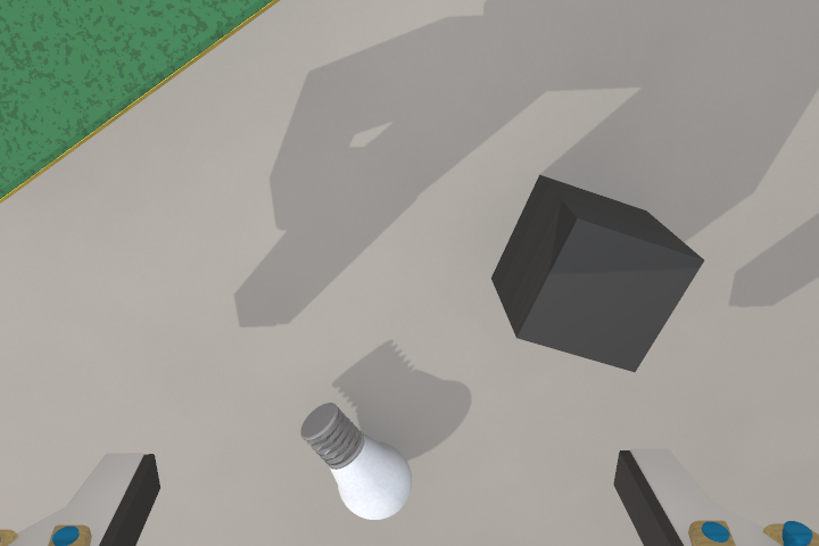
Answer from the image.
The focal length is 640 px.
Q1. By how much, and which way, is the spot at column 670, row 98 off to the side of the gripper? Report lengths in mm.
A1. 61 mm to the right

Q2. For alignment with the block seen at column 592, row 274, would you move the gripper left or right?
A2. Right

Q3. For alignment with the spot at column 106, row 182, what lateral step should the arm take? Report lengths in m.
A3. 0.063 m to the left

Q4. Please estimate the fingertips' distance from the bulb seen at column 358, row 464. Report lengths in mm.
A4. 16 mm

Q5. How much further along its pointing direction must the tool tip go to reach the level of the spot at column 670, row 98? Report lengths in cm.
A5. 2.5 cm

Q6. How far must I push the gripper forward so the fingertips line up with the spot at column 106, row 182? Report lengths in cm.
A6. 2.3 cm

